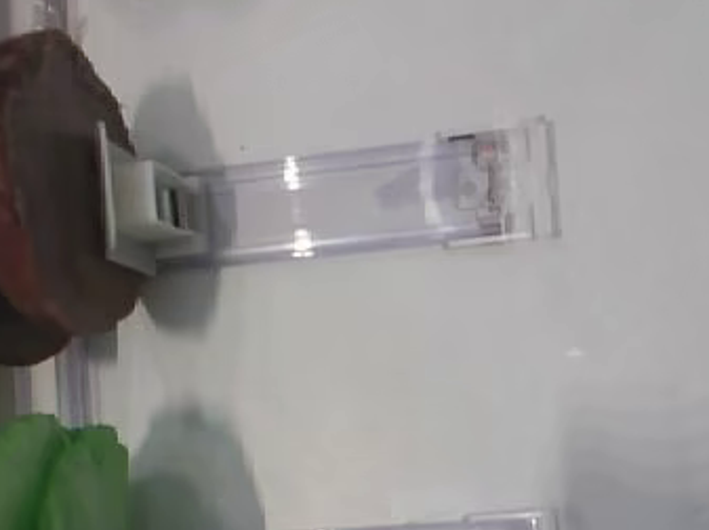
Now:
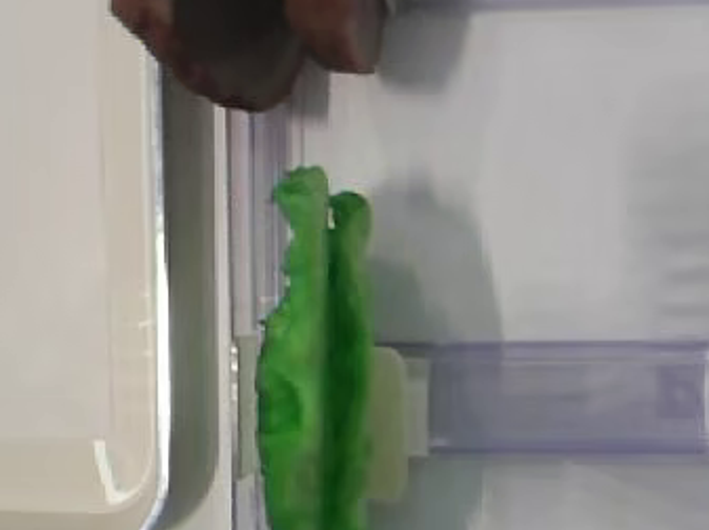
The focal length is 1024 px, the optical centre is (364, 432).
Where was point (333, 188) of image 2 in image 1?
[123, 415]
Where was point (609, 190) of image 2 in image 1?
[339, 403]
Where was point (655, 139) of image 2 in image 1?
[371, 360]
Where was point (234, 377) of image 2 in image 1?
out of view
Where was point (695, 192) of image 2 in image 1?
[408, 400]
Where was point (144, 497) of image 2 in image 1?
out of view
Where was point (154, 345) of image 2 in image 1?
out of view
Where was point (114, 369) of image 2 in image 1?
out of view
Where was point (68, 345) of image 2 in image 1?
out of view
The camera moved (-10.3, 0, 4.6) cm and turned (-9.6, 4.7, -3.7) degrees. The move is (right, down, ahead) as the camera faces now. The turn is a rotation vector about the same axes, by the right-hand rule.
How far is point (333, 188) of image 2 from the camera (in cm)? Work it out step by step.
Match in image 1: (123, 415)
Lens distortion: small
Corrected for the turn = (123, 415) rotated by (9.6, -4.7, 3.7) degrees = (34, 220)
Shift in x = 34 - 333 = -299 px
Pixels from centre = 34 - 364 = -330 px
Depth = (focal length * move right - pixels from centre * move ahead) / shift = (1024 * (-10.3) - (-330) * 4.6) / (-299) = (-10547.2 - (-1518)) / (-299) = -9029.2 / (-299) = 30.2 cm
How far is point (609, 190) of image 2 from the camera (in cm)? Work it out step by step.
Match in image 1: (339, 403)
Lens distortion: small
Corrected for the turn = (339, 403) rotated by (9.6, -4.7, 3.7) degrees = (261, 224)
Shift in x = 261 - 609 = -348 px
Pixels from centre = 261 - 364 = -103 px
Depth = (focal length * move right - pixels from centre * move ahead) / shift = (1024 * (-10.3) - (-103) * 4.6) / (-348) = (-10547.2 - (-473.8)) / (-348) = -10073.4 / (-348) = 28.9 cm
